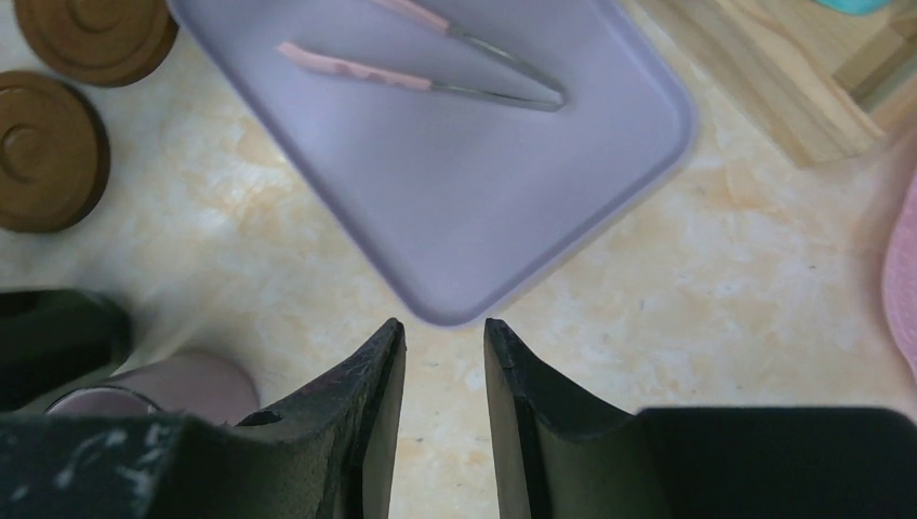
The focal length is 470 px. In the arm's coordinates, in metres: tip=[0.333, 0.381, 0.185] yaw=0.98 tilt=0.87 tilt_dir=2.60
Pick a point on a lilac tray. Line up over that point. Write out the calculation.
Lilac tray: at (466, 184)
Where the gripper would land: (462, 293)
Gap right in the picture ≈ 0.003 m
Gap up in the picture ≈ 0.072 m
Picture right, in the arm's axes = (cos(yaw), sin(yaw)) = (cos(0.98), sin(0.98)) = (0.557, 0.830)
Picture up, in the arm's axes = (-sin(yaw), cos(yaw)) = (-0.830, 0.557)
Move = gap right * picture right + gap up * picture up = 0.003 * (0.557, 0.830) + 0.072 * (-0.830, 0.557) = (-0.058, 0.043) m
Goal = tip + move = (0.333, 0.381) + (-0.058, 0.043) = (0.275, 0.424) m
Length of the move = sqrt((-0.058)^2 + 0.043^2) = 0.072 m
Lined up already (within 0.02 m)? 0.072 >= 0.02, so no
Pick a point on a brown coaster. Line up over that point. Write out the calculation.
Brown coaster: at (52, 132)
Where the gripper would land: (462, 293)
Gap right in the picture ≈ -0.281 m
Gap up in the picture ≈ 0.107 m
Picture right, in the arm's axes = (cos(yaw), sin(yaw)) = (cos(0.98), sin(0.98)) = (0.557, 0.830)
Picture up, in the arm's axes = (-sin(yaw), cos(yaw)) = (-0.830, 0.557)
Move = gap right * picture right + gap up * picture up = -0.281 * (0.557, 0.830) + 0.107 * (-0.830, 0.557) = (-0.245, -0.174) m
Goal = tip + move = (0.333, 0.381) + (-0.245, -0.174) = (0.088, 0.207) m
Length of the move = sqrt((-0.245)^2 + (-0.174)^2) = 0.301 m
Lined up already (within 0.02 m)? 0.301 >= 0.02, so no
